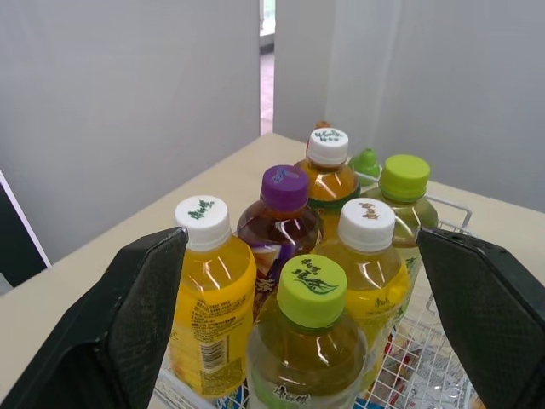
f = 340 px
If this photo were flipped left to right, would the lime cap at [311, 294] appear to the right or left of the white screw cap at [203, 215]? -> left
If a scanner swept across the photo starting from its left edge, which would it reach first, the white screw cap at [203, 215] or the lime cap at [311, 294]? -> the white screw cap
